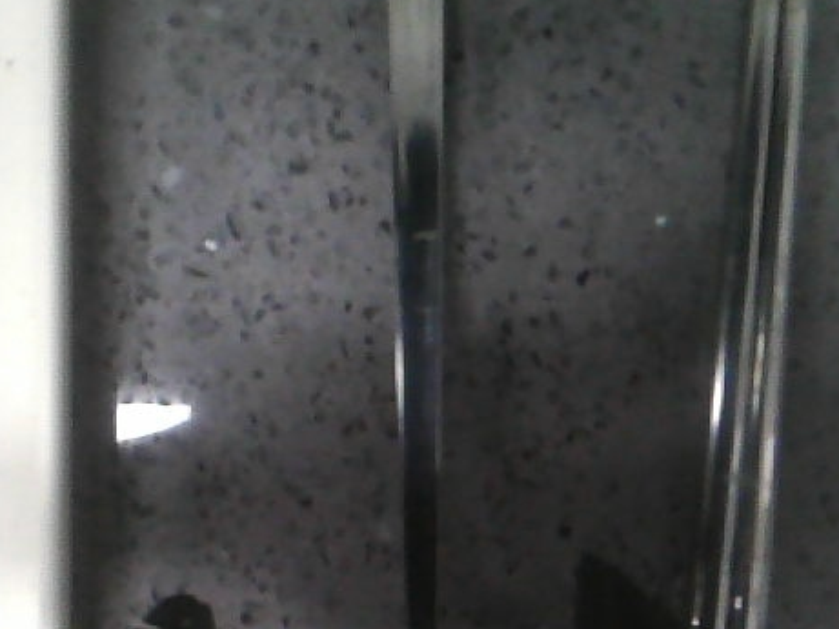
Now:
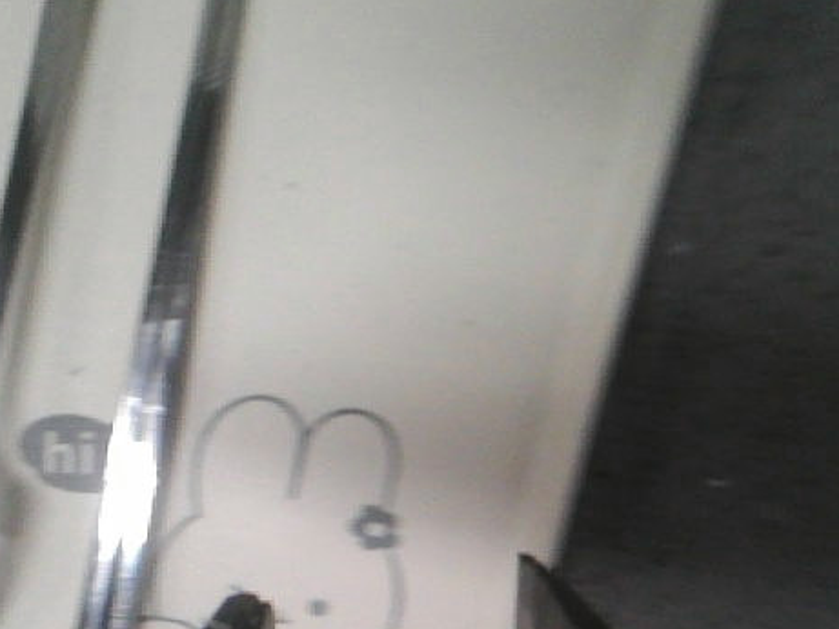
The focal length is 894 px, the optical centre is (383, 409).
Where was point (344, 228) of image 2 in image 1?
out of view
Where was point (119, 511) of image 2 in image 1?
out of view
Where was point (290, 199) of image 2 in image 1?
out of view
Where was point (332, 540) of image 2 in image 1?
out of view
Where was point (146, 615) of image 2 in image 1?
out of view
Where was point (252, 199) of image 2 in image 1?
out of view
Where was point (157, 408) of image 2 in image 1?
out of view
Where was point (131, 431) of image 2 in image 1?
out of view
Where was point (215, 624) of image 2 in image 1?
on the gripper
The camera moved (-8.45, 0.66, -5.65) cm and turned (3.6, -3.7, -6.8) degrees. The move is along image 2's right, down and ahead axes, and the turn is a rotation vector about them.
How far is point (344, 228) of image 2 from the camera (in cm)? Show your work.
Same point in image 1: out of view, so can't triangulate
Depth by eye ≈ 19.9 cm
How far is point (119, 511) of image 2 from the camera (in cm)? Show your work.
Same point in image 1: out of view, so can't triangulate
Depth by eye ≈ 21.1 cm
